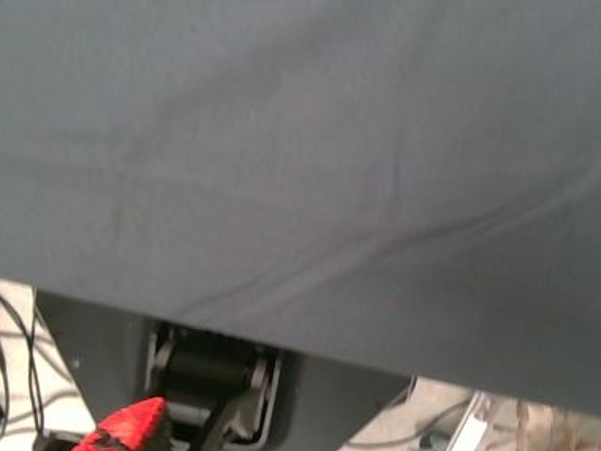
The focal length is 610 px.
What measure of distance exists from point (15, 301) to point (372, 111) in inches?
47.53

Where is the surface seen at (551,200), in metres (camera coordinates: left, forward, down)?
(-0.114, 0.270, -0.011)

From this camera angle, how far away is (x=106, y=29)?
0.894 ft

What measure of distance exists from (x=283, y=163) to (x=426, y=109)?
68 millimetres

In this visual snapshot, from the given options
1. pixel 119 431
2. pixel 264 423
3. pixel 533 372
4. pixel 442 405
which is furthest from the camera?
pixel 442 405

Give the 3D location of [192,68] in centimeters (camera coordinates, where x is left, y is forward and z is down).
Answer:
(4.7, 27.3, -6.8)

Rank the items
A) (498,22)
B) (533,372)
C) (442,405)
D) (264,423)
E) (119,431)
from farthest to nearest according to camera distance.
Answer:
1. (442,405)
2. (264,423)
3. (533,372)
4. (498,22)
5. (119,431)

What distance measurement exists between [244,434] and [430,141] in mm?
803

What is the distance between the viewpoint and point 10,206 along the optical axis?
0.303 meters

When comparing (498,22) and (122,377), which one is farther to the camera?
(122,377)

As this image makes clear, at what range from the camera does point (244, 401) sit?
3.012 feet

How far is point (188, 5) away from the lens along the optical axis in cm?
26.5

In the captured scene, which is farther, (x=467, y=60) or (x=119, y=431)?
(x=467, y=60)

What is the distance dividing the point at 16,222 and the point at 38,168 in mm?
30

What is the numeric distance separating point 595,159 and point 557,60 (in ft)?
0.153

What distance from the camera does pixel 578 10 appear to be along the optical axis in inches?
9.63

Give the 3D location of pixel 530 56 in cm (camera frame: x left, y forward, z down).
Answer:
(-9.7, 25.3, -7.1)

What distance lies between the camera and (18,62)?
11.07 inches

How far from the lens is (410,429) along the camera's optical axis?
4.007 ft

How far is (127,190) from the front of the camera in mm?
295

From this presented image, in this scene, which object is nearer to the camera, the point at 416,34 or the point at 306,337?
the point at 416,34

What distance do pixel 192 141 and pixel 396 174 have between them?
0.310 feet

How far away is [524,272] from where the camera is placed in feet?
0.925
